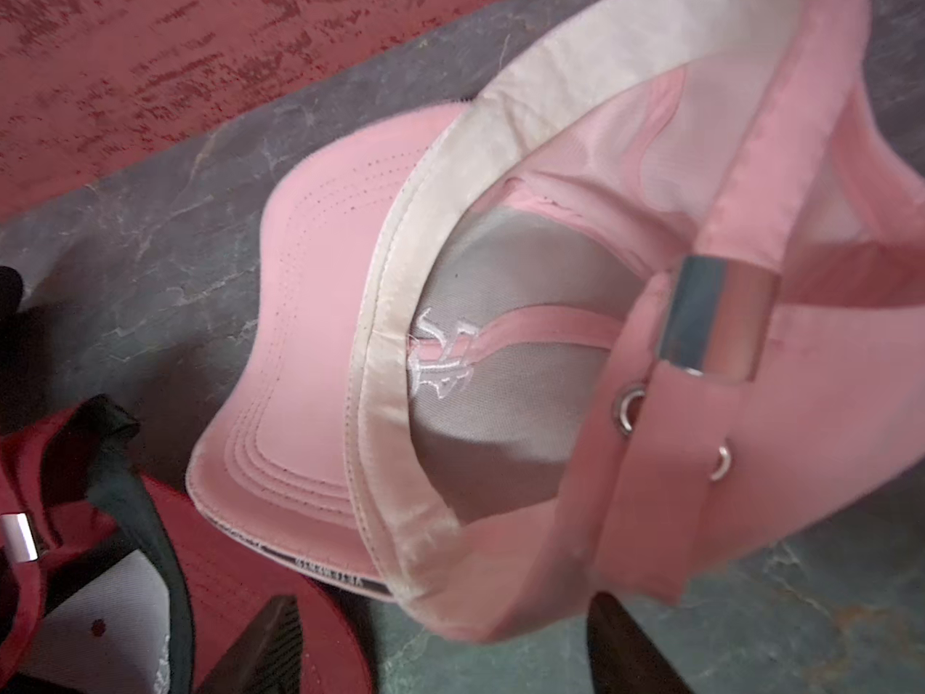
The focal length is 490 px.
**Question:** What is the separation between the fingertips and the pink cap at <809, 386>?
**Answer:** 8.2 cm

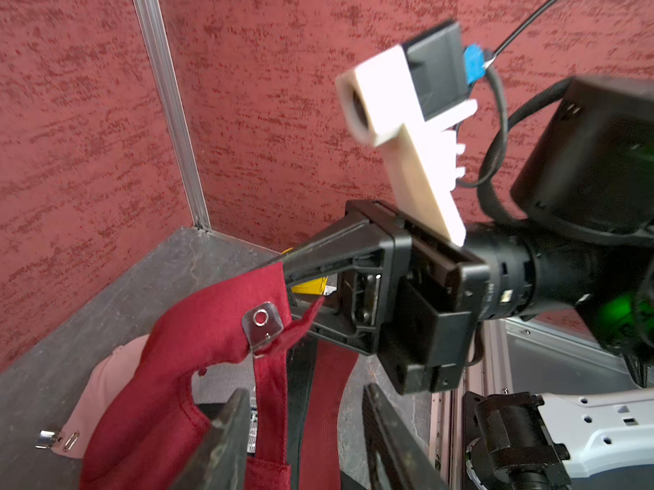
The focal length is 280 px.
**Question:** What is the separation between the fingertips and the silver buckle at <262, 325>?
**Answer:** 3.8 cm

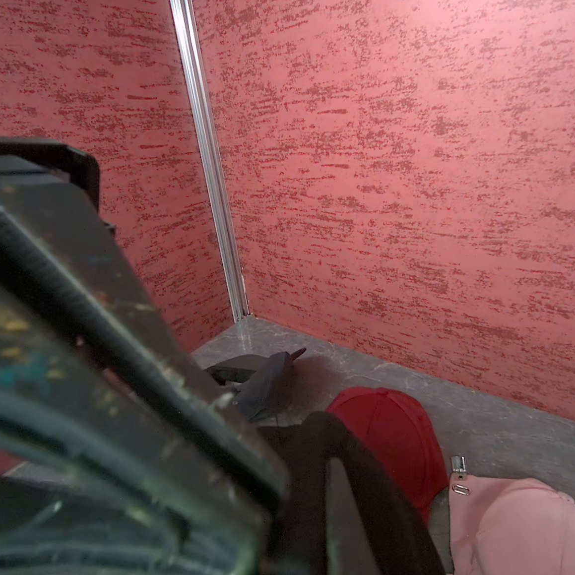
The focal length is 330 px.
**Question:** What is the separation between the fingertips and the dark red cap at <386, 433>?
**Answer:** 37.3 cm

